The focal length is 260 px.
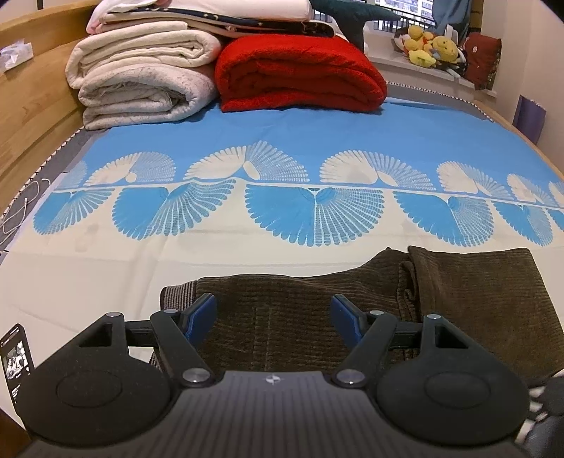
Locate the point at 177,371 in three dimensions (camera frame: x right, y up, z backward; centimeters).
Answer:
(-2.6, -3.7, -6.1)

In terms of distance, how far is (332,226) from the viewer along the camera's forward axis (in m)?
0.436

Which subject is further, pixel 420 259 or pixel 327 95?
pixel 327 95

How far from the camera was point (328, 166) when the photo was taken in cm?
56.3

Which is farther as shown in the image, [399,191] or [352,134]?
[352,134]

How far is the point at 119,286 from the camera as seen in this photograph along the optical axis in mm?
354

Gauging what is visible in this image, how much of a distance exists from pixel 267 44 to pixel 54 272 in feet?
2.647

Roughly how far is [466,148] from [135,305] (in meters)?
0.998

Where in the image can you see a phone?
[16, 356]

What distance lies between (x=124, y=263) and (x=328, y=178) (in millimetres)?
424

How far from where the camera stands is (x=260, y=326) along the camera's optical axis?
288mm

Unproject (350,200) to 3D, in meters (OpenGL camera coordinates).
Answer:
(0.144, 0.067, -0.483)

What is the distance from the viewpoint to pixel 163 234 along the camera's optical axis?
42.7 centimetres

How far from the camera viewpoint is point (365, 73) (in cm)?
68.3

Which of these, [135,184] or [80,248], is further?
[135,184]

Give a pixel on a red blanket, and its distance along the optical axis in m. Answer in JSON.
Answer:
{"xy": [300, 74], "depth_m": 0.688}

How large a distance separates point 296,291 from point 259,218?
177mm

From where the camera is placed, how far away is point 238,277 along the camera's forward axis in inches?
12.51

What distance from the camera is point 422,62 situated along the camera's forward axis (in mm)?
1000
